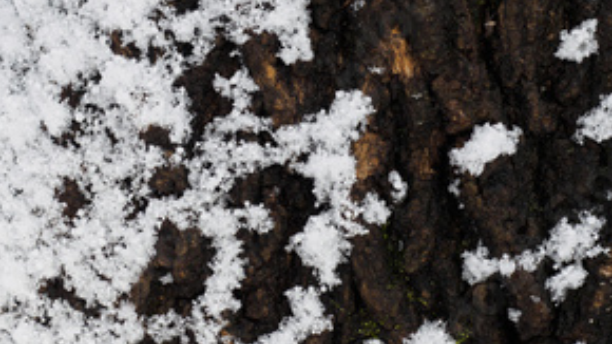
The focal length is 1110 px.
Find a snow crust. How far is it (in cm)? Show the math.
Position in the image: (486, 146)
Endpoints: (454, 165), (518, 127)
Apparent span = √((518 − 454)² + (165 − 127)²) = 74 px
Actual span ≈ 2.7 cm
Distance from the camera = focal length × actual span / apparent span = 1110 × 2.7 / 74 = 40.5 cm
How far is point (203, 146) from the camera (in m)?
0.416
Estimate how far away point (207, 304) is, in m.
0.422
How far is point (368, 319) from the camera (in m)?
0.417
